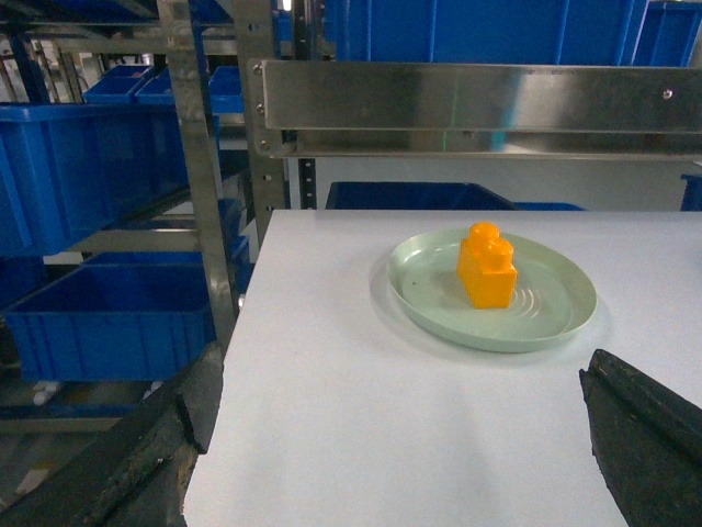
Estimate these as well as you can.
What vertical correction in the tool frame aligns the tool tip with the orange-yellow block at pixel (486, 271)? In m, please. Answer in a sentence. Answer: The TCP, moving up or down in the gripper's own frame to center on the orange-yellow block at pixel (486, 271), needs to go 0.114 meters down.
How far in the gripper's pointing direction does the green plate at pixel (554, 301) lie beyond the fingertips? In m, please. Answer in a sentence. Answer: In the gripper's forward direction, the gap from the tips to the green plate at pixel (554, 301) measures 0.247 meters.
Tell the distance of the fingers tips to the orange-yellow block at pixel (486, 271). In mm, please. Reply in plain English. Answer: Straight-line range from the fingertips to the orange-yellow block at pixel (486, 271): 281 millimeters.
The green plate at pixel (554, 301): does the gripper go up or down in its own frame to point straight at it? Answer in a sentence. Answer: To aim directly at the green plate at pixel (554, 301), the end effector must shift, in its own frame, down.
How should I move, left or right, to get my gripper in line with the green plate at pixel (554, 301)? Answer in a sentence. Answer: For alignment with the green plate at pixel (554, 301), the direction of travel is right.
